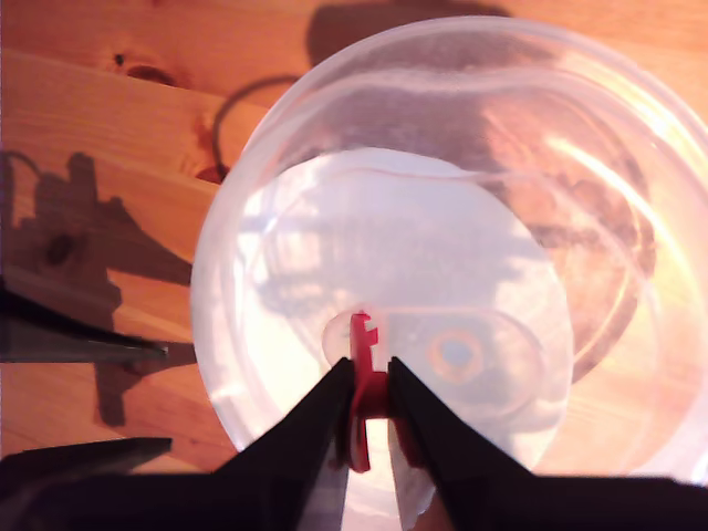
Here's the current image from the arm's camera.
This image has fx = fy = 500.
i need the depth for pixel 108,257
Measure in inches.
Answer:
13 in.
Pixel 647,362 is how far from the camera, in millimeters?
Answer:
About 238 mm.
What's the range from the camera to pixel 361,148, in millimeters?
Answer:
The camera is 196 mm from pixel 361,148.
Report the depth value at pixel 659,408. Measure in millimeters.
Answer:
Somewhere near 240 mm.
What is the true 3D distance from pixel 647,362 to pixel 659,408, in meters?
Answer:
About 0.02 m apart.
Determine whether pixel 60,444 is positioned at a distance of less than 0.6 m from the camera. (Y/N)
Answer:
Y
